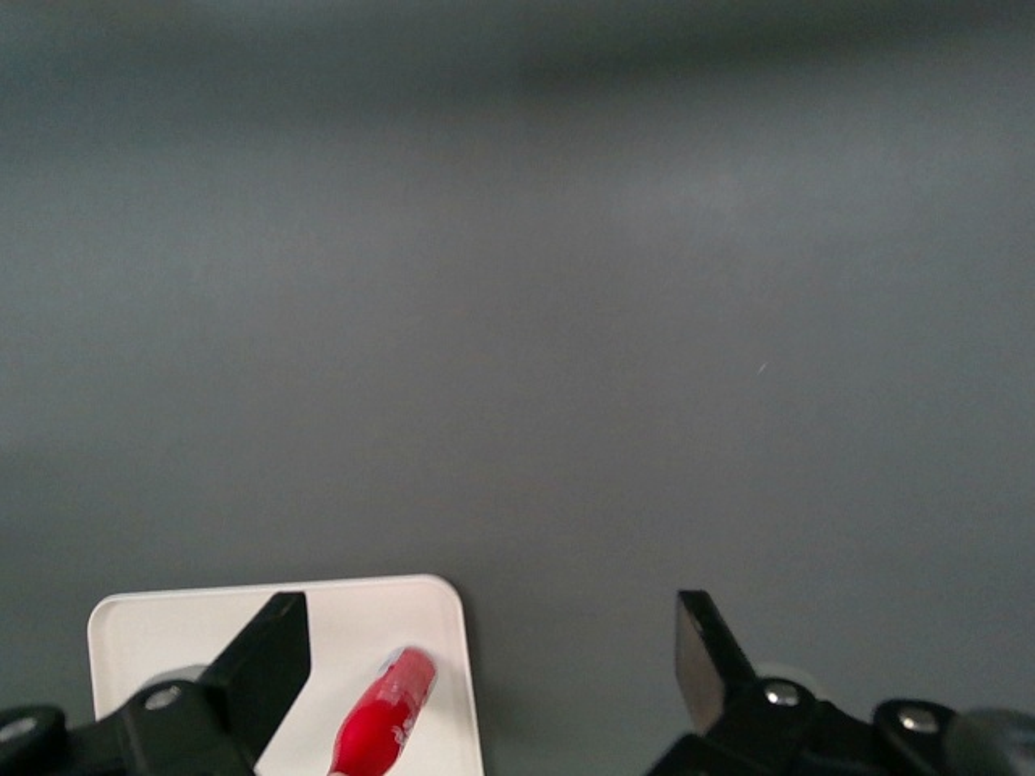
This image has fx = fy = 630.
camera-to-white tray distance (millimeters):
608
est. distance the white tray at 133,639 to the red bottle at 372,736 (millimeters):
311
